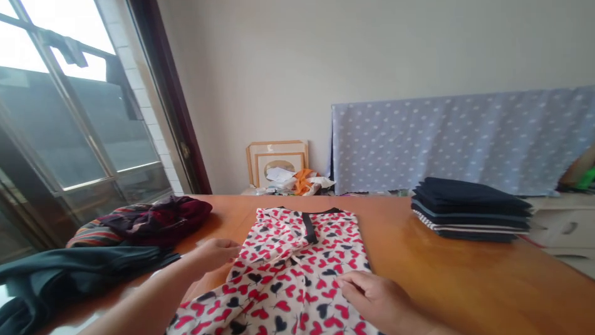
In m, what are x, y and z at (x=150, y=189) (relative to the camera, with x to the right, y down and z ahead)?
(-1.420, 0.272, 1.766)

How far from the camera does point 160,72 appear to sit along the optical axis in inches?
45.23

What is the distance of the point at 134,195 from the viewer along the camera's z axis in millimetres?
1539

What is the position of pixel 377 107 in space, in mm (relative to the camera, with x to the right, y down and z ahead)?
(438, -432, 1253)

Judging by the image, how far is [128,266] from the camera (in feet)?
1.261

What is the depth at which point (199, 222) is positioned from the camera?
577mm

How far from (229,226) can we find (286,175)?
0.906 metres

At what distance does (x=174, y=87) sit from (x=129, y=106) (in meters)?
1.343

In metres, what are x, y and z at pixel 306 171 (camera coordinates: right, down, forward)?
(0.056, 0.043, 1.452)

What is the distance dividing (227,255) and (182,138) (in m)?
1.244

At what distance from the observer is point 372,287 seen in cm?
28.3

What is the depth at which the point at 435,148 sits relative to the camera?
132.4cm

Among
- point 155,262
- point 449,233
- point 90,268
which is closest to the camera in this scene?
point 90,268

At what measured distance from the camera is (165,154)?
1406mm

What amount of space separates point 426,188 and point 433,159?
0.885 m

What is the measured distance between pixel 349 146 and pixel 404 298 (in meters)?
1.159

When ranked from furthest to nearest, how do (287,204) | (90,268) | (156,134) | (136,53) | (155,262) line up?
1. (156,134)
2. (136,53)
3. (287,204)
4. (155,262)
5. (90,268)

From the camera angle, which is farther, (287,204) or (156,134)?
(156,134)

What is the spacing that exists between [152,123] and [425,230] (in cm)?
163.2

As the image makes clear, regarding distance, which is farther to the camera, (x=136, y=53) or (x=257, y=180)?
(x=257, y=180)

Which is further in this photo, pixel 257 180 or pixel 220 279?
pixel 257 180

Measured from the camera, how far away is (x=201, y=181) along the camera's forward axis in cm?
146.8

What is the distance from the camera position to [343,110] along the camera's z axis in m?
1.237
